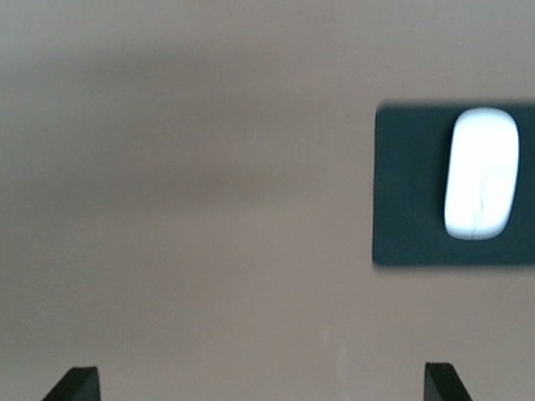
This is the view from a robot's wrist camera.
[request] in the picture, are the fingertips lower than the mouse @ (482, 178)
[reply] Yes.
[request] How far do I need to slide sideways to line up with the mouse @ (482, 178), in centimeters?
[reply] It comes to 17.0 cm right.
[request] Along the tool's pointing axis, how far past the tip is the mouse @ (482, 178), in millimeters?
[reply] I'd say 319 mm.
